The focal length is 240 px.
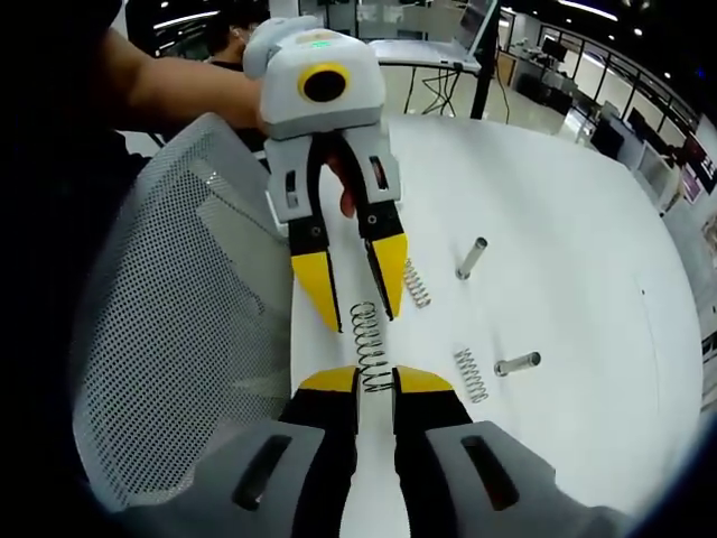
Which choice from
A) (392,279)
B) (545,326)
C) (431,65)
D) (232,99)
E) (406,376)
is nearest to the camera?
(406,376)

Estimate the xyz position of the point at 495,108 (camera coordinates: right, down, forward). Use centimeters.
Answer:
(168.5, -205.5, 227.1)

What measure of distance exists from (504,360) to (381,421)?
12.9cm

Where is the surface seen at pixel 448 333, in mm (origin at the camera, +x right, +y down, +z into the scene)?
(77, 65, 208)

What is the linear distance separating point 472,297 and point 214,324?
0.840 ft

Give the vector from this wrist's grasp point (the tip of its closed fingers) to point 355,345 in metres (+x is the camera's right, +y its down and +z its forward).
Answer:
(-0.015, 0.012, 0.081)

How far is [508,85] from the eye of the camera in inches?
116.94

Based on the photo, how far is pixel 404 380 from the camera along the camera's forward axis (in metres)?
0.094

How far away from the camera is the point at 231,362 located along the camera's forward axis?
192mm

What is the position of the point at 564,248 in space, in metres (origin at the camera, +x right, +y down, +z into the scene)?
(0.285, -0.024, 0.255)

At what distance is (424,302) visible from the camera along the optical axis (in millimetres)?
223

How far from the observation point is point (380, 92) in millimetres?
110

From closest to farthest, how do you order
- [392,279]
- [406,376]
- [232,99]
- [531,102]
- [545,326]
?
[406,376] < [392,279] < [232,99] < [545,326] < [531,102]

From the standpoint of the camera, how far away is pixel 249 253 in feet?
0.826

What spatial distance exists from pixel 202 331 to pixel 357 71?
0.741 feet

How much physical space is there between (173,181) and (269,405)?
0.246 m

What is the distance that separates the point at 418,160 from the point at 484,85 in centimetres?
42.3

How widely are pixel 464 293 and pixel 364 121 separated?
18.5 centimetres

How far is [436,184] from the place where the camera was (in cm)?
31.7

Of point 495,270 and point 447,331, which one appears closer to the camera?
point 447,331

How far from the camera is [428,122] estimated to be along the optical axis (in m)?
0.427

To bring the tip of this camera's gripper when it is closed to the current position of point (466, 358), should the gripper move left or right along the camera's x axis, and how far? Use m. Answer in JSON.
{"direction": "right", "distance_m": 0.088}

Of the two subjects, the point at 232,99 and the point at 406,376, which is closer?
the point at 406,376

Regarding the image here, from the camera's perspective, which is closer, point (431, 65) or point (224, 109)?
point (224, 109)

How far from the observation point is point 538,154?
38.6 centimetres

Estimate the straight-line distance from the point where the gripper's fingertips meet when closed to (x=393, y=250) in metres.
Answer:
0.072

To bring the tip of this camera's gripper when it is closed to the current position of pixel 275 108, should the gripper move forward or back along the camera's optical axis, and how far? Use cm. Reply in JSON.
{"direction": "back", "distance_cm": 2.3}
